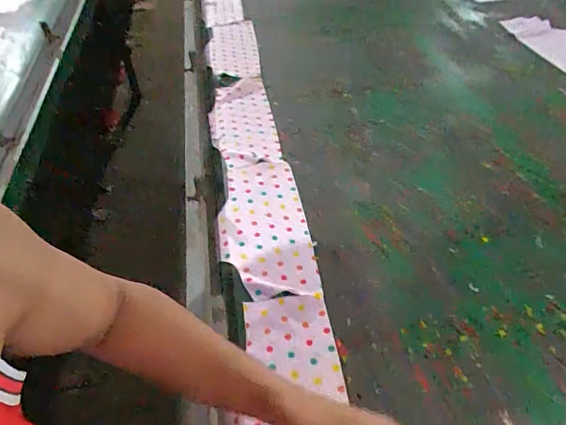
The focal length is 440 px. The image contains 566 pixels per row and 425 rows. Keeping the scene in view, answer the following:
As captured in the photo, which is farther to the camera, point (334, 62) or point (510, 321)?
point (334, 62)

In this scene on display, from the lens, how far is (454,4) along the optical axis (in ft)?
5.439

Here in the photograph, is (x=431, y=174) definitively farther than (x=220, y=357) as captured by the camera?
Yes

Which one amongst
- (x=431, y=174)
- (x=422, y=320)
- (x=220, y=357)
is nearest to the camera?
(x=220, y=357)

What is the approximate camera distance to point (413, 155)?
1089mm

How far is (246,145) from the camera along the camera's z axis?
0.925 meters

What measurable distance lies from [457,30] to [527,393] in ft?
4.782

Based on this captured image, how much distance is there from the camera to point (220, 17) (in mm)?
1414

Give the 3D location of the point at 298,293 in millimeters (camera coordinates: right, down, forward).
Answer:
(23, 124, 670)

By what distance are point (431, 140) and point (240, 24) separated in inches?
25.70

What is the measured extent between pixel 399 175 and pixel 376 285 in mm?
476

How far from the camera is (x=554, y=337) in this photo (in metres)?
0.624

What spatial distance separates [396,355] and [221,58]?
1.002 meters

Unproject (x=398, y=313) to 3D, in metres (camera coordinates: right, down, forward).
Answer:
(0.172, 0.151, 0.652)

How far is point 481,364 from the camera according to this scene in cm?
59.1

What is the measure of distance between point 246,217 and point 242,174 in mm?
123

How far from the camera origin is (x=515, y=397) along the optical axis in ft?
1.824

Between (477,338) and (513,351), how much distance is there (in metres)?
0.047

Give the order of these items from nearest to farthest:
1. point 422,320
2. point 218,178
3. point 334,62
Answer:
point 422,320 → point 334,62 → point 218,178

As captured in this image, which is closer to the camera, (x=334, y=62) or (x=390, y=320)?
(x=390, y=320)

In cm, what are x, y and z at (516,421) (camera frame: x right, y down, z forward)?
(28.8, 25.8, 54.1)

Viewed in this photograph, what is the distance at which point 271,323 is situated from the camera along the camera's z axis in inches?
25.18

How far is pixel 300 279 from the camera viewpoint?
0.694 m
